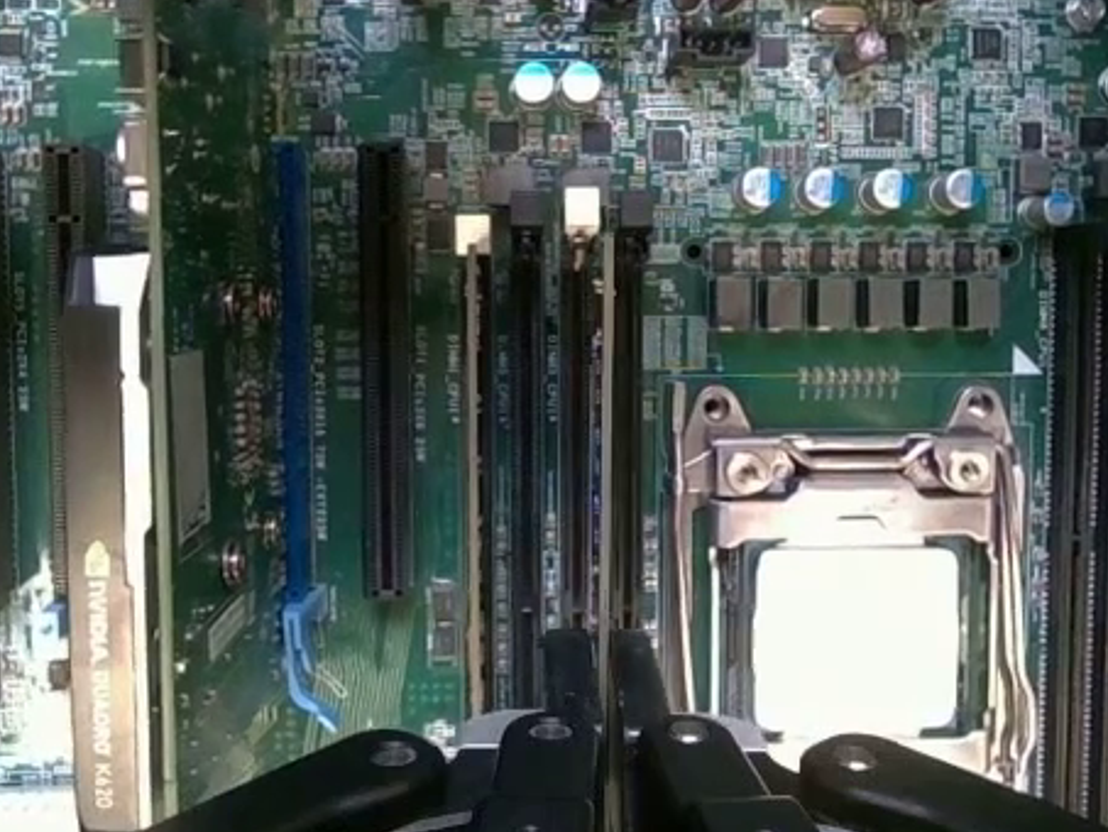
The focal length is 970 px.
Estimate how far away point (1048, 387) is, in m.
0.20
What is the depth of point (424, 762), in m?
0.10
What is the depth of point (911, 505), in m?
0.20
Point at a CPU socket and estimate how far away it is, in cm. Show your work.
Position in the image: (857, 612)
Opposite edges: (678, 587), (1023, 587)
Span in pixels = 1023 - 678 = 345 px
Actual span ~ 7.2 cm
Distance from the camera = focal length * actual span / span in pixels = 970 * 7.2 / 345 = 20.2 cm
